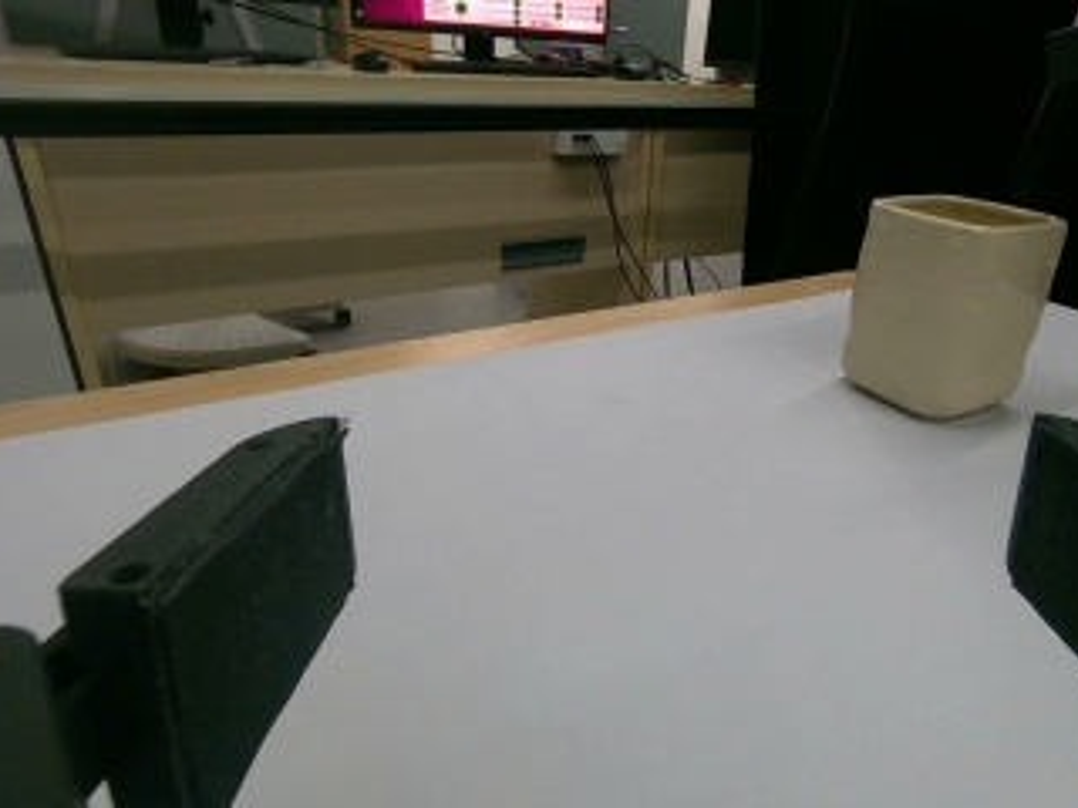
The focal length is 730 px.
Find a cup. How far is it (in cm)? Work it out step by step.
Location: (958, 257)
Opposite edges: (853, 287), (1034, 325)
Apparent span = sqrt((1034 - 853)**2 + (325 - 287)**2) = 185 px
Real span ~ 9.6 cm
Distance from the camera = focal length * real span / apparent span = 730 * 9.6 / 185 = 37.9 cm
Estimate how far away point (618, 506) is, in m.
0.315
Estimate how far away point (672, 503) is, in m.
0.318
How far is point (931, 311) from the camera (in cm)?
37.7
